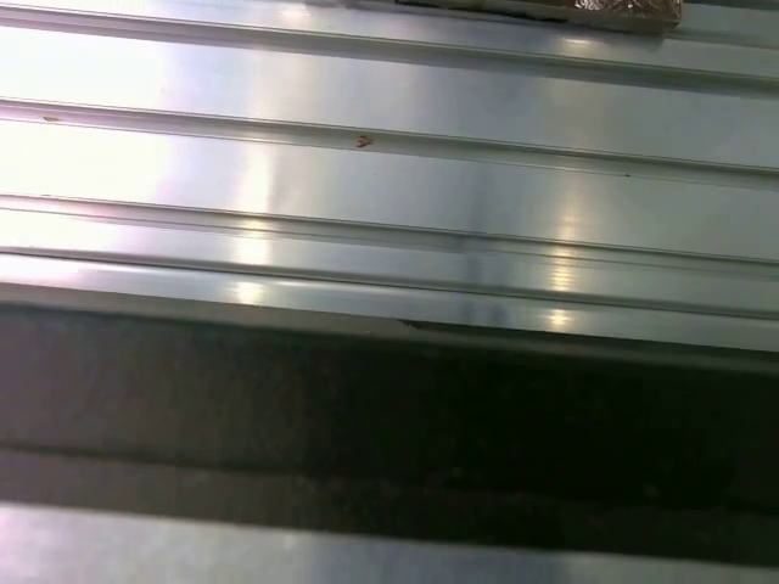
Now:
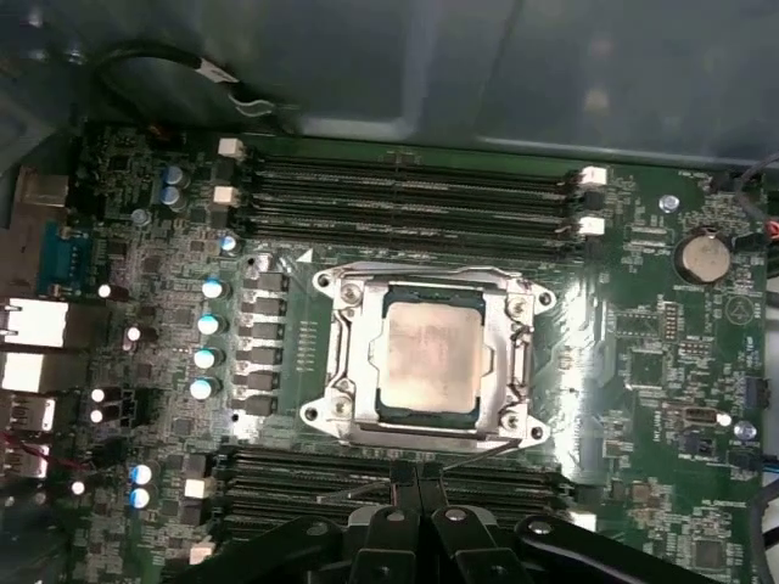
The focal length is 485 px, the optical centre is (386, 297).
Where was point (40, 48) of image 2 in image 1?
out of view
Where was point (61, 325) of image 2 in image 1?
out of view
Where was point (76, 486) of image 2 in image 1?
out of view
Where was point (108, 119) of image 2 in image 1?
out of view
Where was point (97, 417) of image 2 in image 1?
out of view
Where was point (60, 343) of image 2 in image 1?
out of view
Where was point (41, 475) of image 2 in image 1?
out of view
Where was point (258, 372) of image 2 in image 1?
out of view
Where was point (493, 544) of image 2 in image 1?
on the gripper
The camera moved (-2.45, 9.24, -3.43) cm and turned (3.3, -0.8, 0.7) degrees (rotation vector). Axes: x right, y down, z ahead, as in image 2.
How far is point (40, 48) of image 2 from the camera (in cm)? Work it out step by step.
In image 1: out of view, so can't triangulate
Depth ~ 14.8 cm
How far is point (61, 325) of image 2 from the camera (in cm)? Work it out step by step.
In image 1: out of view, so can't triangulate
Depth ~ 17.5 cm
